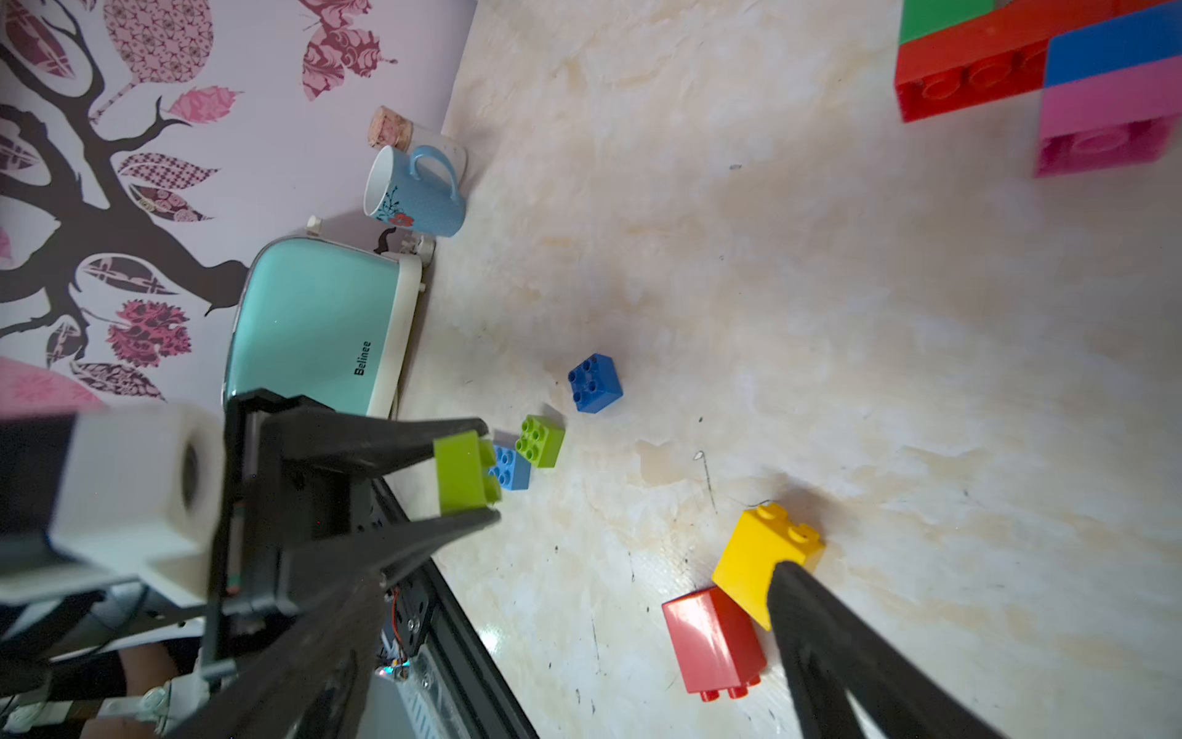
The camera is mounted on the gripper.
As far as I can tell, the blue brick near (x=593, y=378) is 311 mm from the camera.
To fit around the blue brick near (x=593, y=378), the fingers should spread 37 mm.
The segment joining the blue brick near (x=593, y=378) and the yellow brick near (x=769, y=540) has a length of 155 mm.
